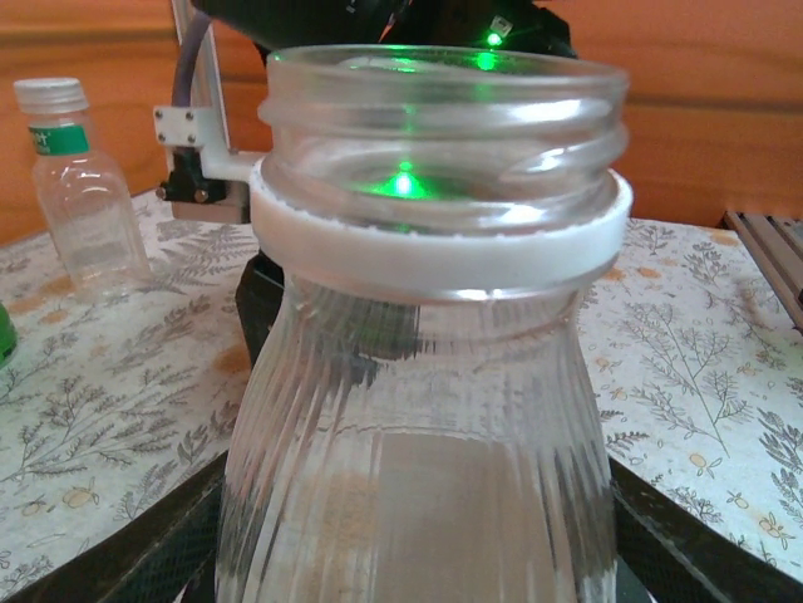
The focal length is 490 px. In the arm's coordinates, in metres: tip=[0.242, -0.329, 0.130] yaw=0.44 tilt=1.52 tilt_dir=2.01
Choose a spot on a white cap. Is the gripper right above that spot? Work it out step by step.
White cap: at (45, 94)
Going straight down, the gripper lands at: (411, 469)
Error right in the picture ≈ -0.244 m
Error up in the picture ≈ 0.283 m
Picture right, in the arm's axes = (cos(yaw), sin(yaw)) = (cos(0.44), sin(0.44)) = (0.905, 0.426)
Picture up, in the arm's axes = (-sin(yaw), cos(yaw)) = (-0.426, 0.905)
Move = error right × picture right + error up × picture up = -0.244 × (0.905, 0.426) + 0.283 × (-0.426, 0.905) = (-0.341, 0.152) m
Target = tip + move = (0.242, -0.329) + (-0.341, 0.152) = (-0.099, -0.177) m
Distance to move = √((-0.341)² + 0.152²) = 0.373 m
Lined up (within 0.02 m)? 0.373 ≥ 0.02, so no
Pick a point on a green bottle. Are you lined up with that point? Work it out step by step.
Green bottle: at (6, 329)
Going straight down, the gripper lands at: (411, 469)
Error right in the picture ≈ -0.268 m
Error up in the picture ≈ 0.203 m
Picture right, in the arm's axes = (cos(yaw), sin(yaw)) = (cos(0.44), sin(0.44)) = (0.905, 0.426)
Picture up, in the arm's axes = (-sin(yaw), cos(yaw)) = (-0.426, 0.905)
Move = error right × picture right + error up × picture up = -0.268 × (0.905, 0.426) + 0.203 × (-0.426, 0.905) = (-0.329, 0.070) m
Target = tip + move = (0.242, -0.329) + (-0.329, 0.070) = (-0.087, -0.259) m
Distance to move = √((-0.329)² + 0.070²) = 0.336 m
Lined up (within 0.02 m)? 0.336 ≥ 0.02, so no
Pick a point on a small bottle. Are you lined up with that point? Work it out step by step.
Small bottle: at (82, 189)
Going straight down, the gripper lands at: (411, 469)
Error right in the picture ≈ -0.239 m
Error up in the picture ≈ 0.281 m
Picture right, in the arm's axes = (cos(yaw), sin(yaw)) = (cos(0.44), sin(0.44)) = (0.905, 0.426)
Picture up, in the arm's axes = (-sin(yaw), cos(yaw)) = (-0.426, 0.905)
Move = error right × picture right + error up × picture up = -0.239 × (0.905, 0.426) + 0.281 × (-0.426, 0.905) = (-0.336, 0.152) m
Target = tip + move = (0.242, -0.329) + (-0.336, 0.152) = (-0.094, -0.177) m
Distance to move = √((-0.336)² + 0.152²) = 0.369 m
Lined up (within 0.02 m)? 0.369 ≥ 0.02, so no
